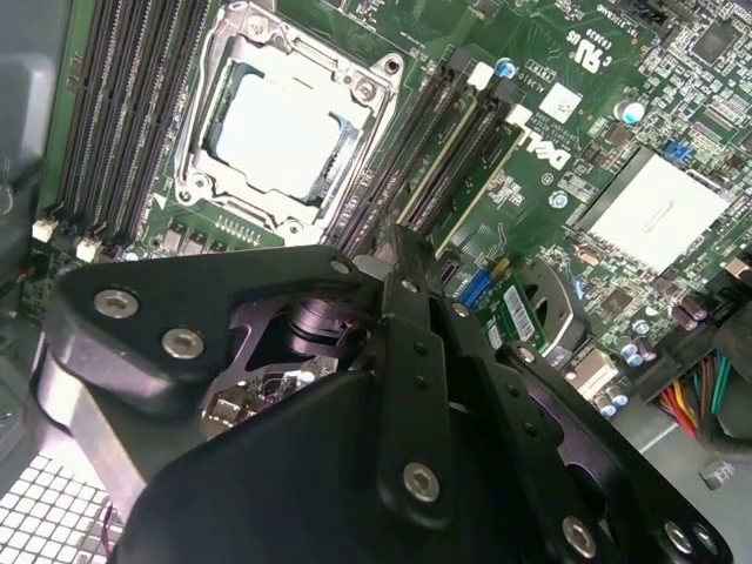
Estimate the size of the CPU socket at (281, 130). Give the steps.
Physical size ≈ 8.3 cm
Endpoints: (250, 220), (314, 37)
Apparent size = √((314 - 250)² + (220 - 37)²) = 194 px
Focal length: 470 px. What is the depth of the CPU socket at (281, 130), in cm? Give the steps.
Depth = focal length · physical size / apparent size = 470 · 8.3 / 194 = 20.1 cm
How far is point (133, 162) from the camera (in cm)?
20.7
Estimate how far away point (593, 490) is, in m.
0.098
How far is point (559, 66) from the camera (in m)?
0.181
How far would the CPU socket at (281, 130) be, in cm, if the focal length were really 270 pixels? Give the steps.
Depth = focal length · physical size / apparent size = 270 · 8.3 / 194 = 11.6 cm
